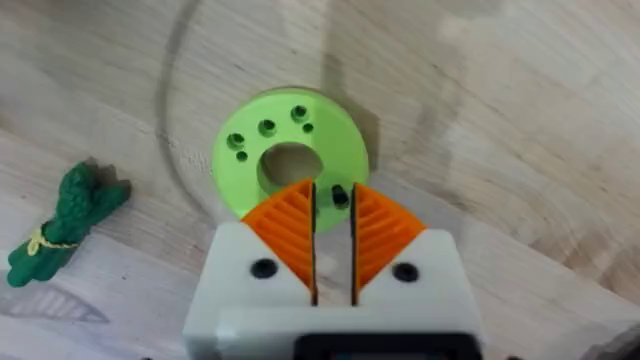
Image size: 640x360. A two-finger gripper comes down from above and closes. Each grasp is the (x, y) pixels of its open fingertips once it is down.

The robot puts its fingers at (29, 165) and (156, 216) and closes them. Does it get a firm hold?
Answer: Yes

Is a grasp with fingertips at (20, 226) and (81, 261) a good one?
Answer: Yes

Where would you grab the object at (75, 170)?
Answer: [[37, 203], [101, 246]]

